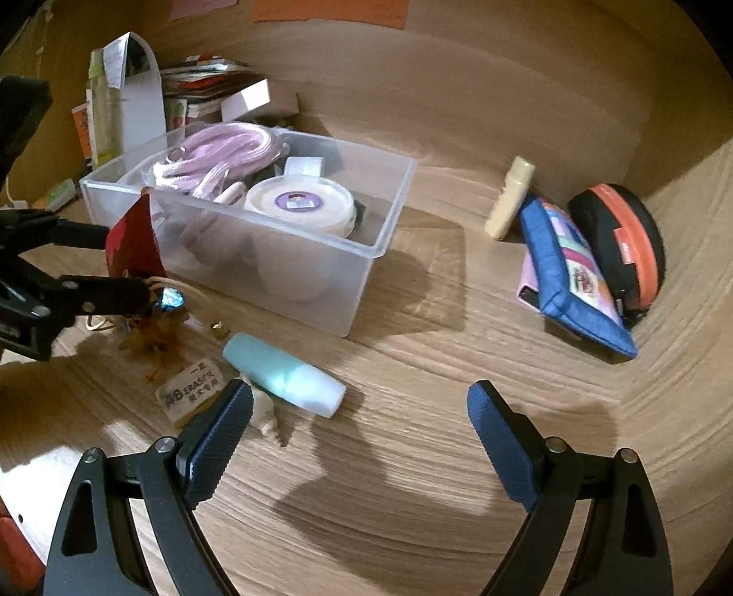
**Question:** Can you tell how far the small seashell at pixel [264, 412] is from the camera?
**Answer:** 13.2 centimeters

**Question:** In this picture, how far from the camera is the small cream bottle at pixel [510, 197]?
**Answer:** 27.8 centimeters

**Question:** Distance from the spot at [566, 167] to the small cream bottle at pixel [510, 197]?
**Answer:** 10.1 centimeters

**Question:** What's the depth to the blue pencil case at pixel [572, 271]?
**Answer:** 19.1 centimeters

